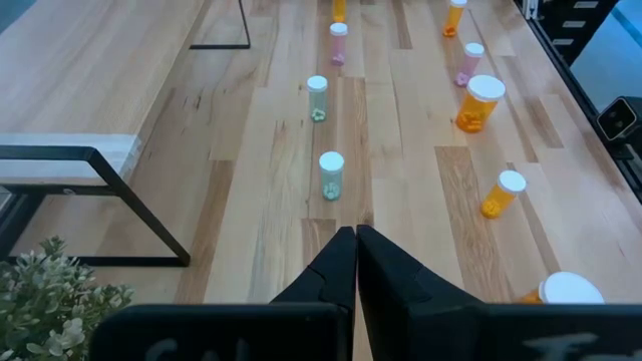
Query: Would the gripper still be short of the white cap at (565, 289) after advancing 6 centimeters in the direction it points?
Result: yes
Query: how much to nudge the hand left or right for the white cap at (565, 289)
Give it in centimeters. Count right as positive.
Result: 18.8
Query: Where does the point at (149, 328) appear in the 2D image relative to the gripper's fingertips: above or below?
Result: below
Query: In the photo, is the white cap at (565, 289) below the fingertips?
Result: yes
